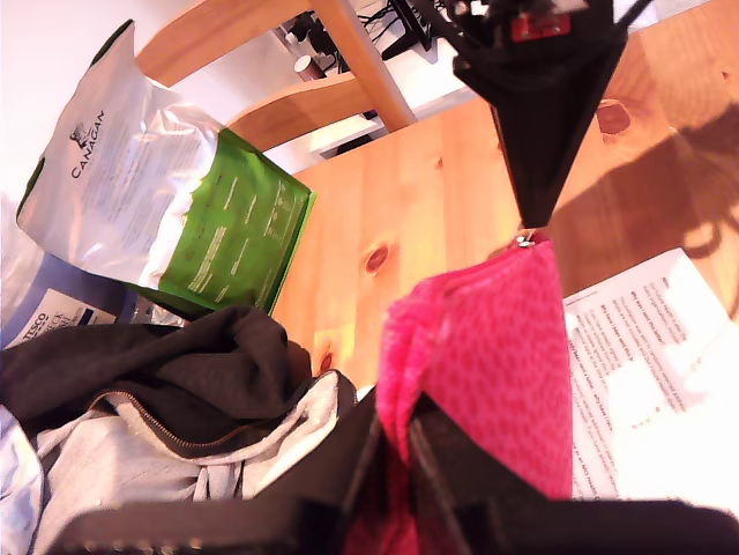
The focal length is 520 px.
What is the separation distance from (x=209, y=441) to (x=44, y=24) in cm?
65.9

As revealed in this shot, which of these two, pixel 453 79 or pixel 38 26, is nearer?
pixel 38 26

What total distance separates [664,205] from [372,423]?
0.35m

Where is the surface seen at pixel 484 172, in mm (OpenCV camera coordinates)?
(98, -101, 477)

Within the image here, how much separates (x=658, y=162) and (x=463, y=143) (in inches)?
6.89

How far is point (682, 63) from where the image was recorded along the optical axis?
0.42 meters

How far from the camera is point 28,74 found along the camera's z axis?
69.9 cm

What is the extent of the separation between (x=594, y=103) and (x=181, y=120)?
1.246 feet

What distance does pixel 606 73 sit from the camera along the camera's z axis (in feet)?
0.65

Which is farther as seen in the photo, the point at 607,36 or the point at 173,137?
the point at 173,137

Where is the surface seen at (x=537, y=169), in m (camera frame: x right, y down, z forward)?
(0.069, -0.049, 0.224)

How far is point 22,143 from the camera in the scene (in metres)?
0.68

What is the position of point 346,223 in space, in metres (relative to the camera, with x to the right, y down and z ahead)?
(-0.032, -0.062, 0.544)

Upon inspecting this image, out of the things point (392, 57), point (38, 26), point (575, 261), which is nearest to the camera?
point (575, 261)

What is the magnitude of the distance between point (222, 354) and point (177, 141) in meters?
0.19

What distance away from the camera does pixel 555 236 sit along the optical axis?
0.41 m

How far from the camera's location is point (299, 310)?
52.7cm

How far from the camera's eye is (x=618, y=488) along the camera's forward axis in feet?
1.04

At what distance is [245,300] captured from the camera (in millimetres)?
514

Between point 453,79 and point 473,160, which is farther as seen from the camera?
point 453,79

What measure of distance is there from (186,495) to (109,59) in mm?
348

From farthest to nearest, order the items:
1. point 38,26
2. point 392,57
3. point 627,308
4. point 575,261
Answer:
point 392,57
point 38,26
point 575,261
point 627,308

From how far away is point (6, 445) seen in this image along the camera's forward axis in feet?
1.35
